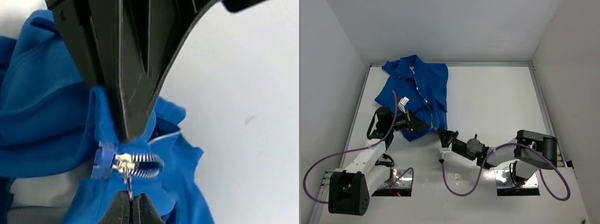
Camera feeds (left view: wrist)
If I'm looking through this camera, how far away is the royal-blue jacket near 27,112 in cm? Just the number.
=> 21.7
Which is closer to where the photo was taken from, the spot at 138,98 or the spot at 289,63?
=> spot at 138,98
The spot at 63,93 and the royal-blue jacket near 27,112: distance in cm? Just the number.
=> 3.3
